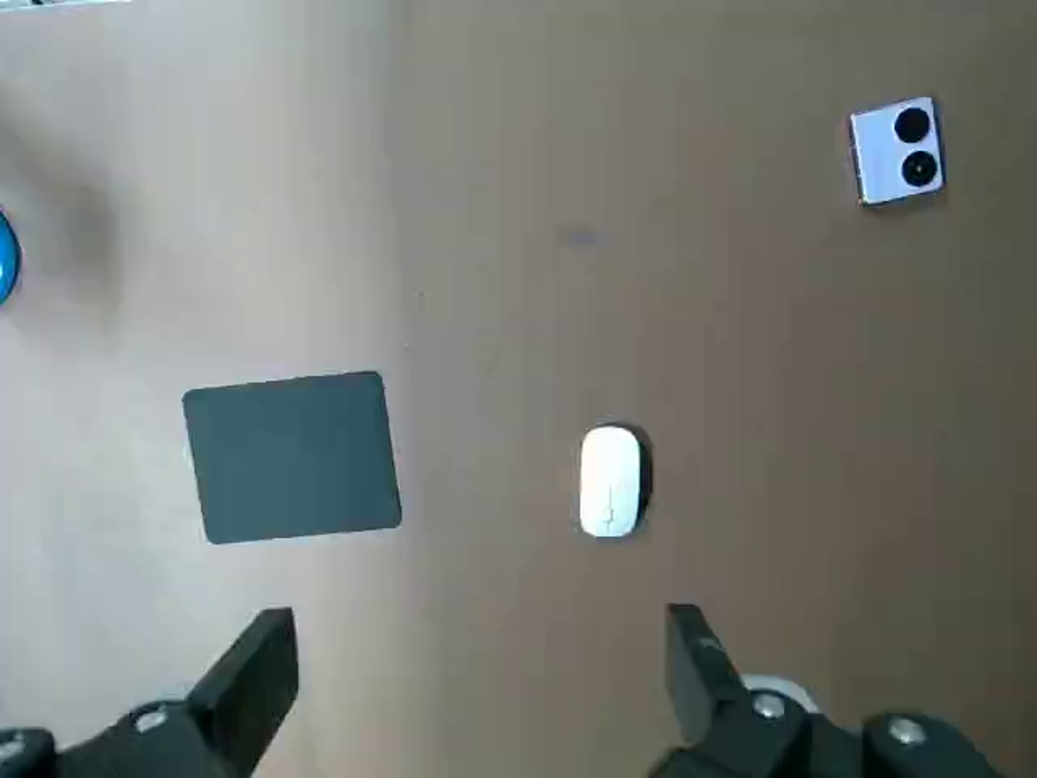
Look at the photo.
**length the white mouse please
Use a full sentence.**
The longest side of the white mouse is approximately 10.9 cm.

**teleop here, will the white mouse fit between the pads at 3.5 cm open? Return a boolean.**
false

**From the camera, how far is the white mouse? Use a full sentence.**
Measured from the camera, the white mouse is 61.3 cm away.

